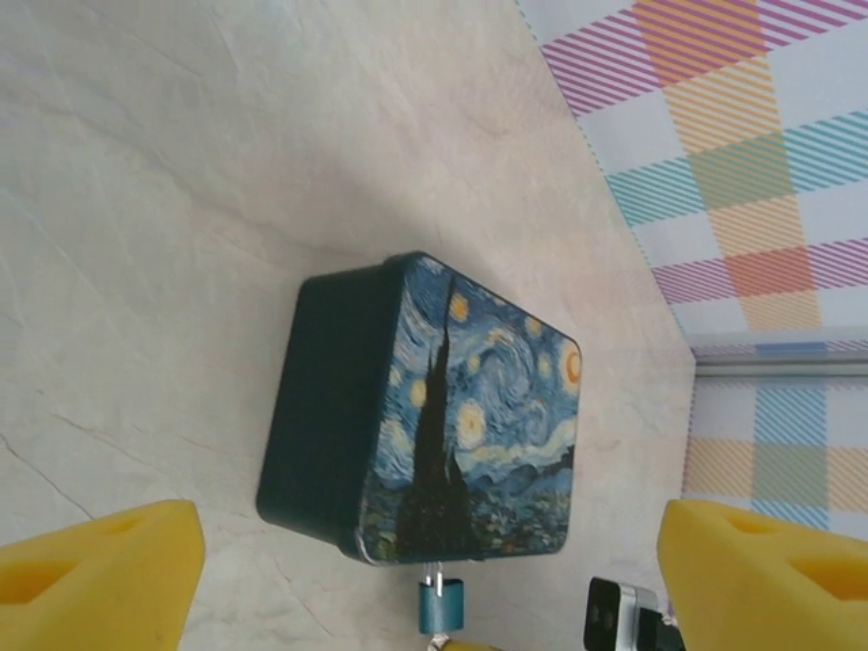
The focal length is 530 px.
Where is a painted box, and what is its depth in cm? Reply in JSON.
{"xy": [423, 437], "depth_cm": 22.5}
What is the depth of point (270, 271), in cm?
26.0
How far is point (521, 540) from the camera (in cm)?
27.8
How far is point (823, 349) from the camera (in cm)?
76.6
